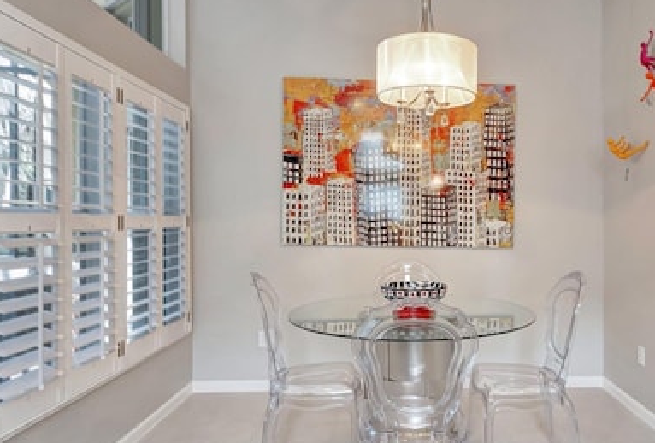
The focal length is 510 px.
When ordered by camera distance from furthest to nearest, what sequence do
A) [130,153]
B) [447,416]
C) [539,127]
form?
[539,127] > [130,153] > [447,416]

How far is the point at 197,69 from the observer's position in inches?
145

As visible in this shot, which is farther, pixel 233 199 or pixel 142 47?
pixel 233 199

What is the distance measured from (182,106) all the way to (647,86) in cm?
291

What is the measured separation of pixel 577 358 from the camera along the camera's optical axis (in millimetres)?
3462

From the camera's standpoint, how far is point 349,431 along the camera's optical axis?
2.91 m

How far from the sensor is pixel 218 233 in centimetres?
369

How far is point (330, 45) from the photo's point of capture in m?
3.60

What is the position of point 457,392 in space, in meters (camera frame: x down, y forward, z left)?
(0.65, 1.87, -0.50)

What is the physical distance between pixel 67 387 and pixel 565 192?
313 cm

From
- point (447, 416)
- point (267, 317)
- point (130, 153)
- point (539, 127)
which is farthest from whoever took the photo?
point (539, 127)

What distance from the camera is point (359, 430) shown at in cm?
209

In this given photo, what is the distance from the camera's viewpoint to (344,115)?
3.57m

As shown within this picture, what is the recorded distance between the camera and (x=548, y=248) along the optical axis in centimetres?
346

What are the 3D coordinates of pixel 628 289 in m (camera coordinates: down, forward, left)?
(0.44, 3.04, -1.94)

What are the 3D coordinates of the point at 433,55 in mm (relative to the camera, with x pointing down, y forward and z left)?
(-732, 2201, -473)

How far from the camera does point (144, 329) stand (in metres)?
3.00

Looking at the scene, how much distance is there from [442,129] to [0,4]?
8.06ft

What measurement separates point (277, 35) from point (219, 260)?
1625 mm

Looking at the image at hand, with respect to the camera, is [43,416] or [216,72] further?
[216,72]

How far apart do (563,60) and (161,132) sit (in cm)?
274

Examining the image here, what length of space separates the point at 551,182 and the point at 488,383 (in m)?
1.73
